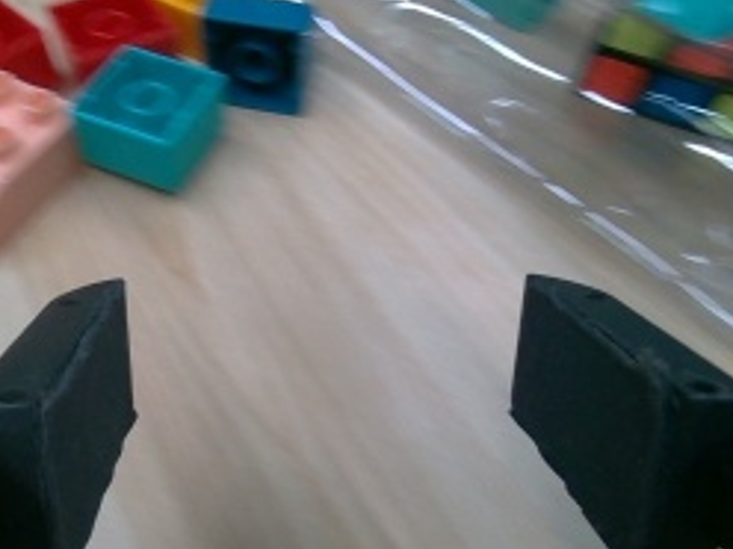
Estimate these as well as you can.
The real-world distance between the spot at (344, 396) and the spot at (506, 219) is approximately 7.2 centimetres.
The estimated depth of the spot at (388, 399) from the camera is 15.2 centimetres.
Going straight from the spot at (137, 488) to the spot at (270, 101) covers 12.3 centimetres.
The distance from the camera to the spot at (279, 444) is 14.3 centimetres.
